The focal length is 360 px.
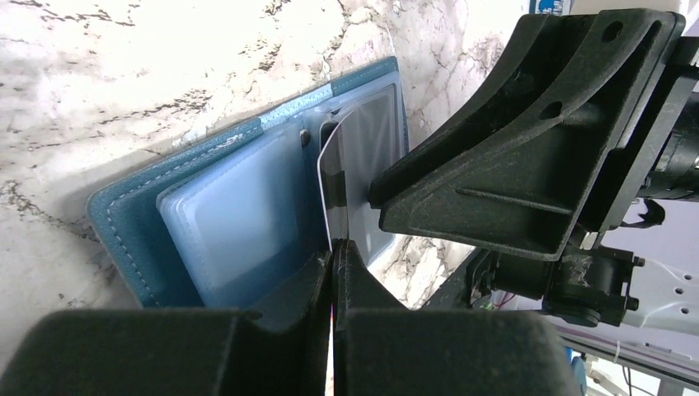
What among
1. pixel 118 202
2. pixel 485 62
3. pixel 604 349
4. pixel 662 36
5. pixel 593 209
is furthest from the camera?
pixel 604 349

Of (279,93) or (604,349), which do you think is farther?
(604,349)

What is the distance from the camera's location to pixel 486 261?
16.93 inches

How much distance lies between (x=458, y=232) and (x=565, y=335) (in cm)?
71.7

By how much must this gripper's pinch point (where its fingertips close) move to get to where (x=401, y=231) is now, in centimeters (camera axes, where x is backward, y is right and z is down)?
(-0.8, 2.8, -0.6)

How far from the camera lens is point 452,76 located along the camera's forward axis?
0.263m

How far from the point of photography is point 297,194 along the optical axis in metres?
0.137

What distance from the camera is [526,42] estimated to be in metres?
0.170

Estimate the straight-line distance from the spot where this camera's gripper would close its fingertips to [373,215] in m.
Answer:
0.045

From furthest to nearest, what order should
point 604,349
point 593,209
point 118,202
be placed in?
point 604,349
point 593,209
point 118,202

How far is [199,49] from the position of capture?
0.105m

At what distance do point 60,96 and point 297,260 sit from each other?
3.53 inches

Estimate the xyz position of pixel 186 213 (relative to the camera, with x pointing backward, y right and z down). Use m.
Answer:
(-0.096, -0.045, 0.003)

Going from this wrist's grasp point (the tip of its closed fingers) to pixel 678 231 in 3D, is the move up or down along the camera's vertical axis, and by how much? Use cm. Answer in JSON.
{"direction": "down", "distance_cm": 2.9}

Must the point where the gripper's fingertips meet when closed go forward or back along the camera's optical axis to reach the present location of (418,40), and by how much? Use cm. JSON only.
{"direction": "forward", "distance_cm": 6.2}

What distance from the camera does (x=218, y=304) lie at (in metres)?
0.111

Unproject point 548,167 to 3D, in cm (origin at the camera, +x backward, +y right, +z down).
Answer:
(-15.2, 8.4, -1.5)

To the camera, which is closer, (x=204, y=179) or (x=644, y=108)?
(x=204, y=179)

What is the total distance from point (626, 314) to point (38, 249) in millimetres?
462

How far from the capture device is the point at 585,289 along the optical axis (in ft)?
1.233

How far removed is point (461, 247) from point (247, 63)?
295 millimetres

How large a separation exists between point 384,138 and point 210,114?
3.75 inches

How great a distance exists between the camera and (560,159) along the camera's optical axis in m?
0.151

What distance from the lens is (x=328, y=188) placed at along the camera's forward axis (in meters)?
0.137

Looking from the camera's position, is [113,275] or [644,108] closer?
[113,275]

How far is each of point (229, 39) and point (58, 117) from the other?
0.053m

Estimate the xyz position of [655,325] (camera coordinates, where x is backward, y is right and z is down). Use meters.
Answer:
(-0.353, 0.302, 0.123)
